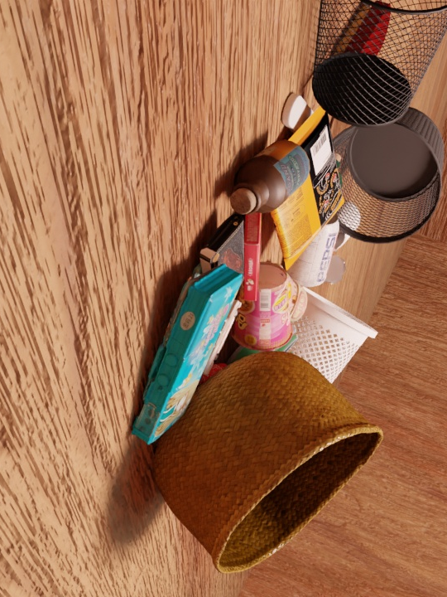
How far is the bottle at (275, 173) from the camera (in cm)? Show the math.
Edge pixels: (234, 211), (300, 146)
Actual size ≈ 11.4 cm
Size in pixels = √((300 - 234)² + (211 - 146)²) = 93 px
Focal length ≈ 760 px
Distance = focal length × actual size / size in pixels = 760 × 11.4 / 93 = 93.2 cm
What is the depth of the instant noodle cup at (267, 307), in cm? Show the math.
Edge pixels: (280, 266), (245, 347)
Actual size ≈ 13.4 cm
Size in pixels = √((280 - 245)² + (347 - 266)²) = 88 px
Distance = focal length × actual size / size in pixels = 760 × 13.4 / 88 = 115.7 cm
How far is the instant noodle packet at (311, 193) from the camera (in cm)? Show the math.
Edge pixels: (322, 109), (284, 266)
Actual size ≈ 24.2 cm
Size in pixels = √((322 - 284)² + (266 - 109)²) = 162 px
Distance = focal length × actual size / size in pixels = 760 × 24.2 / 162 = 113.5 cm
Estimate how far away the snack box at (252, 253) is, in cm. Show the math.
Edge pixels: (253, 213), (250, 304)
Actual size ≈ 12.4 cm
Size in pixels = √((253 - 250)² + (304 - 213)²) = 91 px
Distance = focal length × actual size / size in pixels = 760 × 12.4 / 91 = 103.6 cm
